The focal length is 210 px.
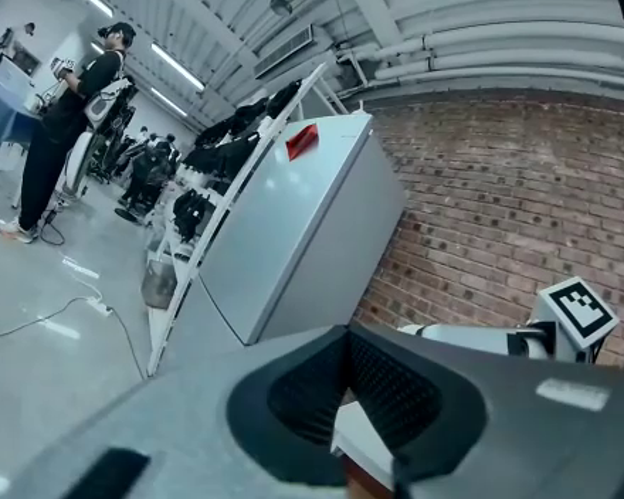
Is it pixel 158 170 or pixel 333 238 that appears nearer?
pixel 333 238

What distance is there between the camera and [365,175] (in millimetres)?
725

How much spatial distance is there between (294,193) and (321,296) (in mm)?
388

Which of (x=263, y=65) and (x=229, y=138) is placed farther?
(x=263, y=65)

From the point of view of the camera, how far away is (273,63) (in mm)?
1842

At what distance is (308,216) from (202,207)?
829 mm

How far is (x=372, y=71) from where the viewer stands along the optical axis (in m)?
1.398

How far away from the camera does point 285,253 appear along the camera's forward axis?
0.639 metres

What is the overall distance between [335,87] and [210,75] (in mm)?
2846

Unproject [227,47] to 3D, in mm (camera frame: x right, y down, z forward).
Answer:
(-1209, -2567, 2010)

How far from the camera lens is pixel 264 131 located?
3.370 feet

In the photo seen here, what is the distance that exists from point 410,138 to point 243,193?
1.138m

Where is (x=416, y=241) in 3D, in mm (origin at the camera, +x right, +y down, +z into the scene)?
(520, -31, 993)

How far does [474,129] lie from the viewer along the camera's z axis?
0.927 m

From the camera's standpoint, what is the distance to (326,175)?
64.8cm

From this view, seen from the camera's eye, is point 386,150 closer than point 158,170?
Yes

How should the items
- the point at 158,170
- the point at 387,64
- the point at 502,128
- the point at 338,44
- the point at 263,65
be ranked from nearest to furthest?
the point at 502,128, the point at 387,64, the point at 338,44, the point at 263,65, the point at 158,170

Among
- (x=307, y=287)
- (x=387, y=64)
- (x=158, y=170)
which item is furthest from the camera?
(x=158, y=170)

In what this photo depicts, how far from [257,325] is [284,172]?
55.9cm

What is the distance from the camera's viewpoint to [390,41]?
45.52 inches

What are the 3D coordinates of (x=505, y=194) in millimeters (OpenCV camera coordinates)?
(903, -233, 741)

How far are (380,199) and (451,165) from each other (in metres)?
0.564

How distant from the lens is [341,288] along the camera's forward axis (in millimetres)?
869
